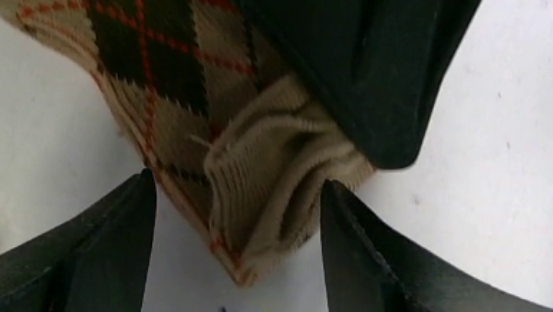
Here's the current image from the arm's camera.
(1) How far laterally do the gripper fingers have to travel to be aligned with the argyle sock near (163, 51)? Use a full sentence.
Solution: The left/right gap between the gripper fingers and the argyle sock near (163, 51) measures 0.023 metres to the left.
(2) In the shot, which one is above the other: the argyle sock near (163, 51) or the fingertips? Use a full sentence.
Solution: The argyle sock near (163, 51) appears above the fingertips in the shot.
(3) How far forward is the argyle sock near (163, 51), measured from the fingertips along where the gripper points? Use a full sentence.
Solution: In the pointing direction, the distance still to close between the jaws and the argyle sock near (163, 51) is 0.042 metres.
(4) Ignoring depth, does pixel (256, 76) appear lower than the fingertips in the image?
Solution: No.
